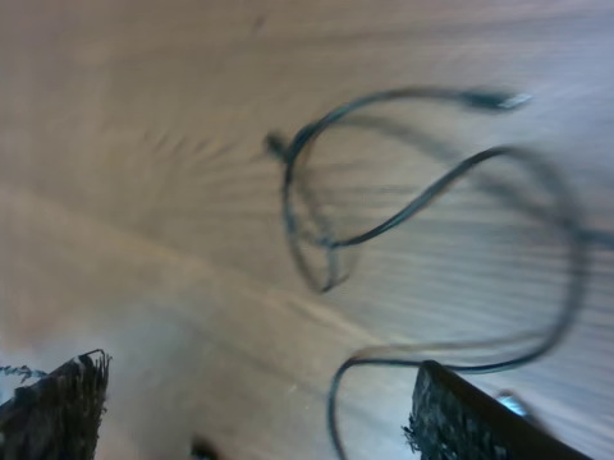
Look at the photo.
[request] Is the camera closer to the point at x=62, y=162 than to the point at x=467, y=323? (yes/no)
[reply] No
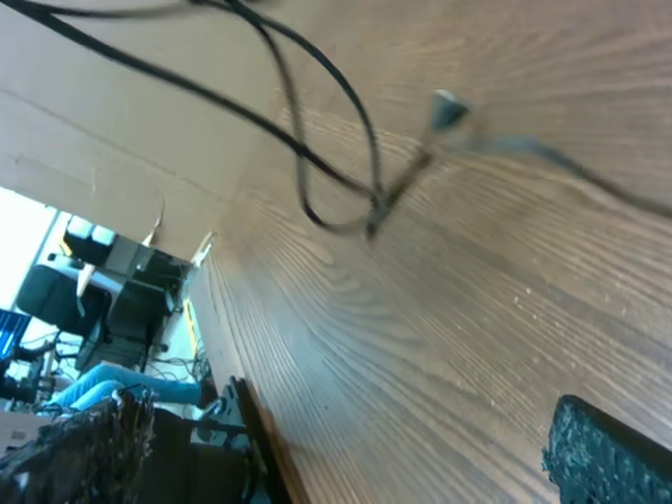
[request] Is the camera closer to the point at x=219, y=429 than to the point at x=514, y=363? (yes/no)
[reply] No
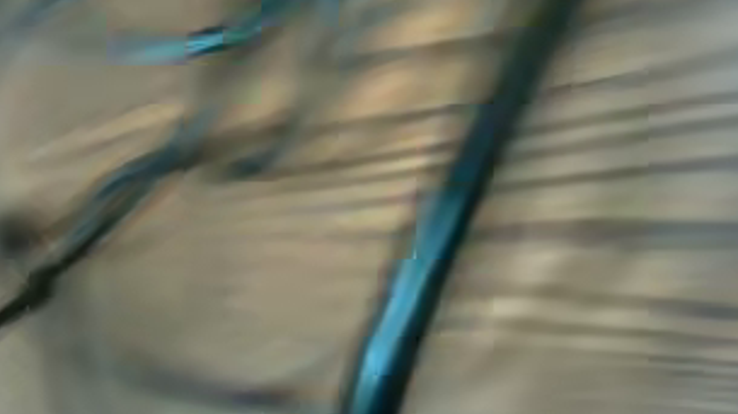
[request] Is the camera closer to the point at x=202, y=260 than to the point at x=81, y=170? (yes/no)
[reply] Yes
